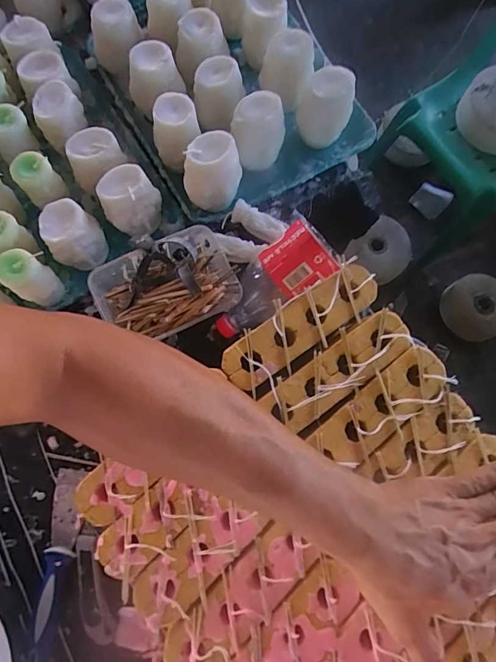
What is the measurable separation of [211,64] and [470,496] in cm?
61.8

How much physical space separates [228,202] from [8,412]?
1.608 feet

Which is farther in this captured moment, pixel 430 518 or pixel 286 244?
pixel 286 244

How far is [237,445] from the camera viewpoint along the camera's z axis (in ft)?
0.97

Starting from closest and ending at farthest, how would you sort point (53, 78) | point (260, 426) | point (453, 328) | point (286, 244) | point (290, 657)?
point (260, 426)
point (290, 657)
point (286, 244)
point (53, 78)
point (453, 328)

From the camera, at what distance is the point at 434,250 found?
1.27 metres

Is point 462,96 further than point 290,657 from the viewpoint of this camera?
Yes

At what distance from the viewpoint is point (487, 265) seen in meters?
1.46

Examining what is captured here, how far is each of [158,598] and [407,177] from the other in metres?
1.48

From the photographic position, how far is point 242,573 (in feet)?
1.21

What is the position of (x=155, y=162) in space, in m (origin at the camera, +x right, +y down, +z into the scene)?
(-0.149, -0.272, 0.679)

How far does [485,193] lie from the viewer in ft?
3.46

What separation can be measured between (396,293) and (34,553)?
1255 mm

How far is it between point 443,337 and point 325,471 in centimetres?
130.6

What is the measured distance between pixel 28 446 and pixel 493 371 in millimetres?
1394

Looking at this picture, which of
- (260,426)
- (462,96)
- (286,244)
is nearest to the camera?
(260,426)

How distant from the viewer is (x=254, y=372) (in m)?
0.39

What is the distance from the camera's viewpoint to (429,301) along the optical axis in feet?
4.75

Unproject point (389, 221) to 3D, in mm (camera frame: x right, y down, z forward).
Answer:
(450, -350, 1371)

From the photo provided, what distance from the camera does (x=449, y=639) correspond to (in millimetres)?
367

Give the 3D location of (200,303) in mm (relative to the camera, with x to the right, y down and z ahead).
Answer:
(-60, -35, 546)

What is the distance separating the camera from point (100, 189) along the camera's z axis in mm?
583

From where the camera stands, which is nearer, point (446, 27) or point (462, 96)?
point (462, 96)
